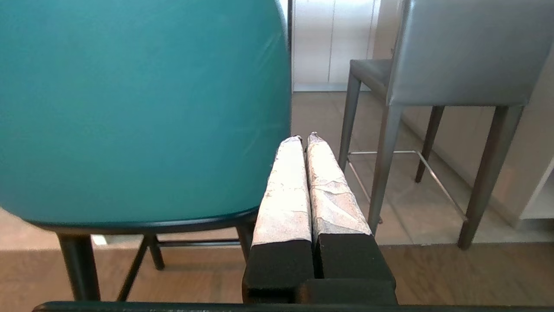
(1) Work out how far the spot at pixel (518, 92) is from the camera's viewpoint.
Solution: About 74 centimetres
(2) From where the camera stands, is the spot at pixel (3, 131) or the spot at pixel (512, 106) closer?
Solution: The spot at pixel (3, 131)
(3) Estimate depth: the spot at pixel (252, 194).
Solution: About 33 centimetres
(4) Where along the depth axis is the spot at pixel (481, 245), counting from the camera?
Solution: About 104 centimetres
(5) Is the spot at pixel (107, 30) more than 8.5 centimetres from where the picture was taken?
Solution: Yep
